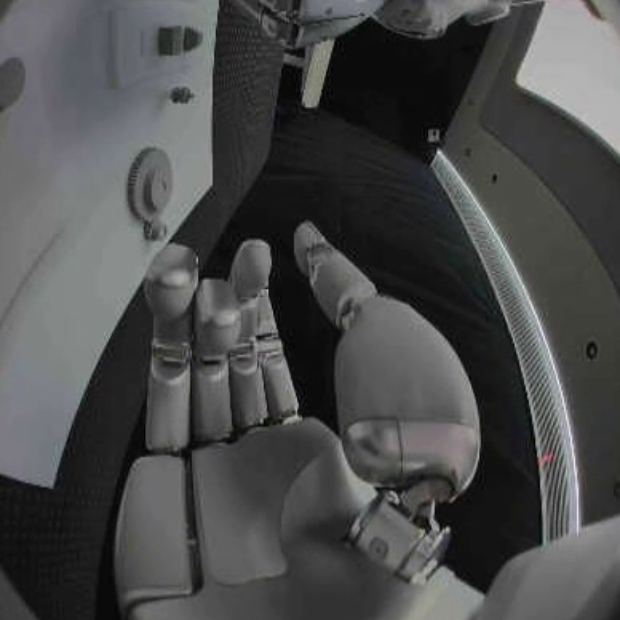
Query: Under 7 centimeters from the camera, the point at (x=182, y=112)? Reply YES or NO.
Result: NO
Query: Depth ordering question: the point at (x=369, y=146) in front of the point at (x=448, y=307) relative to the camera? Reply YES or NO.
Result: NO
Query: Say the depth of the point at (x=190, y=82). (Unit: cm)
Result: 16.4
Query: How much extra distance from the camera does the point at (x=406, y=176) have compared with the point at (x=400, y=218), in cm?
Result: 48.0
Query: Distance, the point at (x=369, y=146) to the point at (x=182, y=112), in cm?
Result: 230.6
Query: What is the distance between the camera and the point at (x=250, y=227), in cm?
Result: 94.7
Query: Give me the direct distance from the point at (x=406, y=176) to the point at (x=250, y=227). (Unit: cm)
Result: 172.5
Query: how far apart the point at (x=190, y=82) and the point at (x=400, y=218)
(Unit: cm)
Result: 146.8
